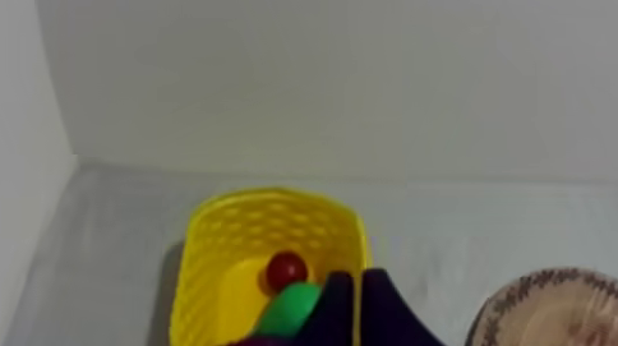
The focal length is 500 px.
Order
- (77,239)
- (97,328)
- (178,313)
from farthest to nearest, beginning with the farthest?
(77,239) → (97,328) → (178,313)

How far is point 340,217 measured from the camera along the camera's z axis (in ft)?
1.814

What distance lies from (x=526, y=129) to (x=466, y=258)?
0.214m

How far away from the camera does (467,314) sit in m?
0.564

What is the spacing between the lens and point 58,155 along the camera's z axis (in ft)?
2.108

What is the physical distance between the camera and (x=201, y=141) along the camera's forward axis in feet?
2.261

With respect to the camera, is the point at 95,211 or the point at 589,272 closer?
the point at 589,272

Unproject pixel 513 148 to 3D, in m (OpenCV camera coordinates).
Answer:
(0.307, -0.035, 0.697)

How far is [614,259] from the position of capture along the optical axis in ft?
2.036

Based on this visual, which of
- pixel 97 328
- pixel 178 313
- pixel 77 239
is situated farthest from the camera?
pixel 77 239

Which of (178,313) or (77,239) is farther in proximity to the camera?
(77,239)

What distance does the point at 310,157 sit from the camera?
2.328ft

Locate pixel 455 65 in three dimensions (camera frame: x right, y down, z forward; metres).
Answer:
(0.190, -0.140, 0.615)

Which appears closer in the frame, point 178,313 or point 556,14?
point 178,313

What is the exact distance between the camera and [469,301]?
1.892 feet

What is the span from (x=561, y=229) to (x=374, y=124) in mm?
323

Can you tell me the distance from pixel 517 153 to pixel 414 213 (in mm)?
188

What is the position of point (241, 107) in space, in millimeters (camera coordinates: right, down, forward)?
(-90, -87, 657)

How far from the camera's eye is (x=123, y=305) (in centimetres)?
56.1

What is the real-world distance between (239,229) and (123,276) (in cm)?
17.2

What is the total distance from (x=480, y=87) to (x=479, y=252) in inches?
8.83

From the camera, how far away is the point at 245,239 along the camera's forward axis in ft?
1.917

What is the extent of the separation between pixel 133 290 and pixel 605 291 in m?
0.621
